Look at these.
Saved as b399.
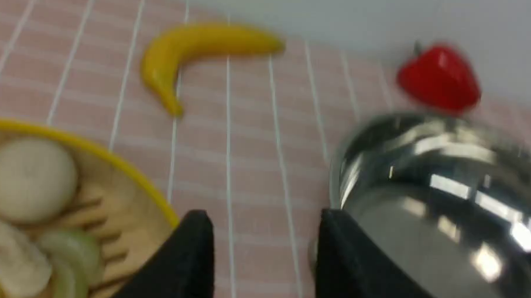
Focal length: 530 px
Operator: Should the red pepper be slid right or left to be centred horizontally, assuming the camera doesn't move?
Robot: left
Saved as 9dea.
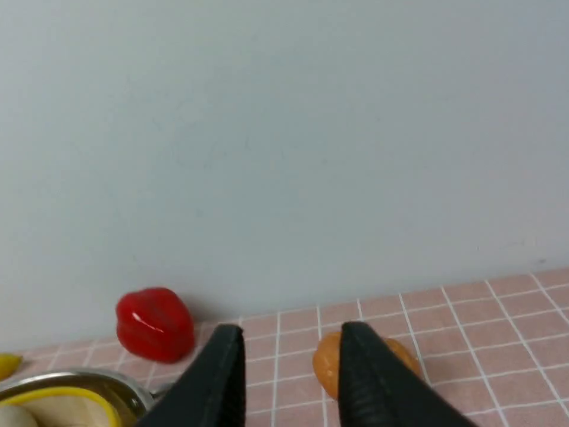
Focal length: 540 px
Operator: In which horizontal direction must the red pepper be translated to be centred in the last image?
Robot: right
